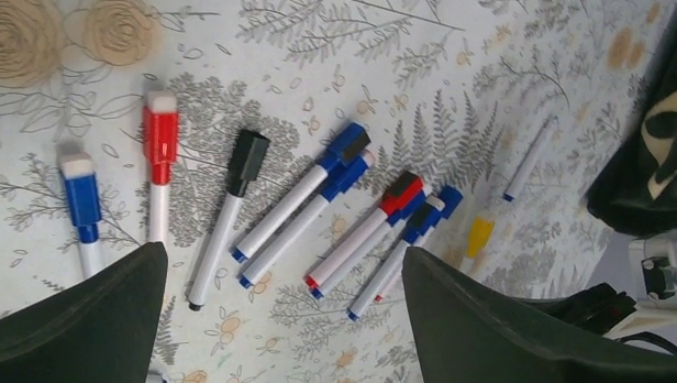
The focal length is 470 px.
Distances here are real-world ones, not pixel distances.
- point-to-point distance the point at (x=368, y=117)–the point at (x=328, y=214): 6.6 centimeters
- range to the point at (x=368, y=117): 29.4 centimeters
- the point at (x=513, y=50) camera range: 36.3 centimeters
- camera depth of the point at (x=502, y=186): 43.5 centimeters
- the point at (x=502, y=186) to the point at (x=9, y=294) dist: 38.0 centimeters
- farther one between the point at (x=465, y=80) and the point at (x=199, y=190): the point at (x=465, y=80)
